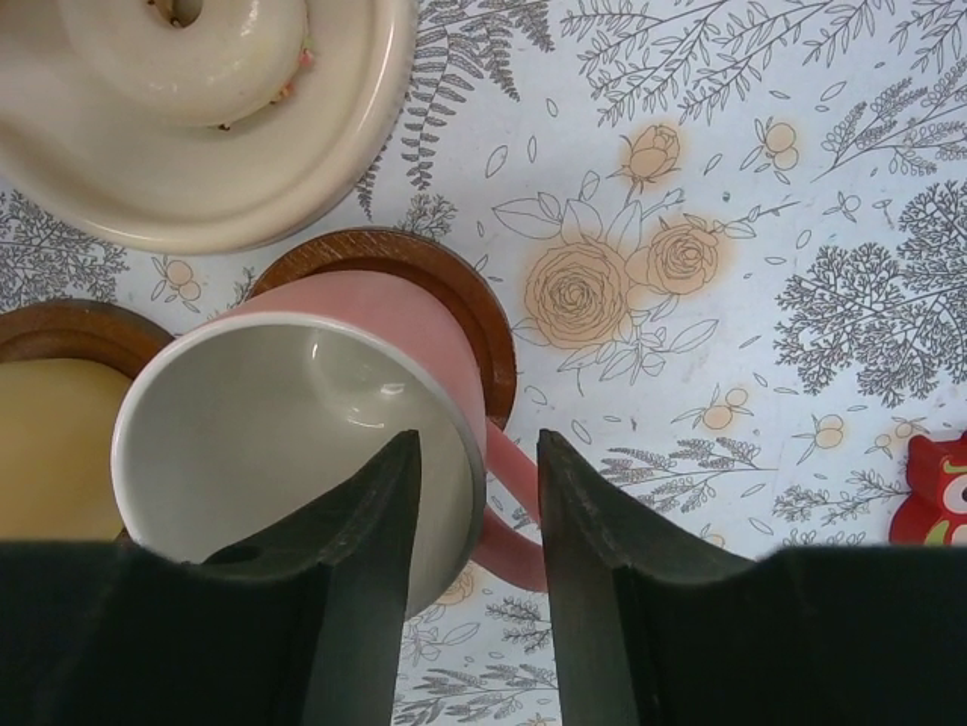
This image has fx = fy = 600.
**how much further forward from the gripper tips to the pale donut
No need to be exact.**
0.10m

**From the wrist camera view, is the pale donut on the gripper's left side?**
yes

